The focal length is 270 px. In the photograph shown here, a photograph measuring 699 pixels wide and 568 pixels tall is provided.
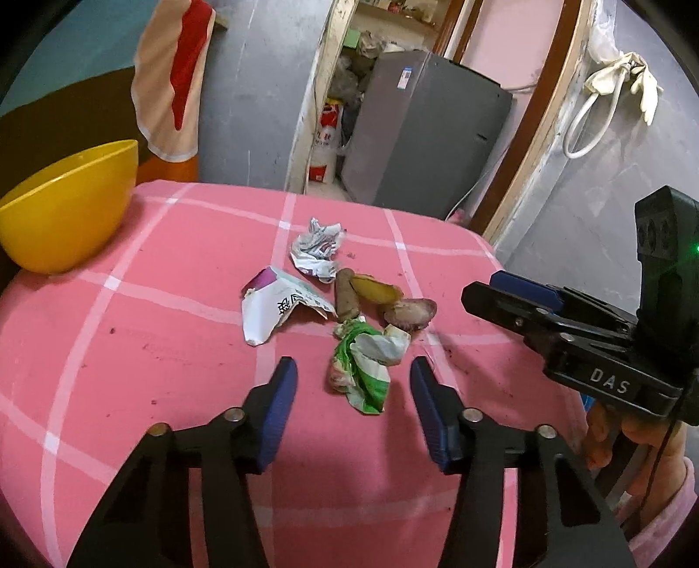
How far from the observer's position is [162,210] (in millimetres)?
171

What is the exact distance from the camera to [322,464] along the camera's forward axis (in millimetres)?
95

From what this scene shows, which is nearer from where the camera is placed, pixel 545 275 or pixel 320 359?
pixel 320 359

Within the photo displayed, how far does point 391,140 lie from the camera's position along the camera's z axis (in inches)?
36.11

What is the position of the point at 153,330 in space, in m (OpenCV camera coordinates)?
(-0.102, 0.019, 0.110)

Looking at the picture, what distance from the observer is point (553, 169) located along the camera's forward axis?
636mm

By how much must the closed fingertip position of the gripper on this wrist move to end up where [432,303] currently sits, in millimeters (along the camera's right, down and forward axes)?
(52, -29, 34)

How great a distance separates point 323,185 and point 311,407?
1.48 m

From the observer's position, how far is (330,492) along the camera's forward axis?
8.7 centimetres

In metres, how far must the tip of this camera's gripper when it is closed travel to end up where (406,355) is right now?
0.04

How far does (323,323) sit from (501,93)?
1246 millimetres

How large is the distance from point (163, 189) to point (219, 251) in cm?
11.4

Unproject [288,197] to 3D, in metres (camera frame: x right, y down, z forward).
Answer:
(-0.061, -0.094, 0.245)

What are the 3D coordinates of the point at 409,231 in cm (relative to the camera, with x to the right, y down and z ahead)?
(6.0, -6.3, 26.2)

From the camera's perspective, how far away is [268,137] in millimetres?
503

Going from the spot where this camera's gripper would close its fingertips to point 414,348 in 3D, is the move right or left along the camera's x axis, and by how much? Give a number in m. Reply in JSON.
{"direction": "right", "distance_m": 0.040}

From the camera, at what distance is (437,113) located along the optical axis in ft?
2.68

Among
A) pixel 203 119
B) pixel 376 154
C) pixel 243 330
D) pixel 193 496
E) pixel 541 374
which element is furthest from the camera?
pixel 376 154

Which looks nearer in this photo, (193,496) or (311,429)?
(193,496)

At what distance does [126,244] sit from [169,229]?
3.6cm

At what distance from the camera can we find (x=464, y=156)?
97.6 cm

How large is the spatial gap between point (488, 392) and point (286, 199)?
0.767 ft

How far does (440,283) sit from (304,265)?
0.368ft

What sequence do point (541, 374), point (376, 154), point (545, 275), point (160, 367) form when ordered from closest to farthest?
point (160, 367), point (541, 374), point (545, 275), point (376, 154)

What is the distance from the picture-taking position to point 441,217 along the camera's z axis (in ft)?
3.96

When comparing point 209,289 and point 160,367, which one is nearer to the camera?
point 160,367

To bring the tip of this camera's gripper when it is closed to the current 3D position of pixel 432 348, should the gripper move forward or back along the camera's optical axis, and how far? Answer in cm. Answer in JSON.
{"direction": "forward", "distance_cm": 3.2}
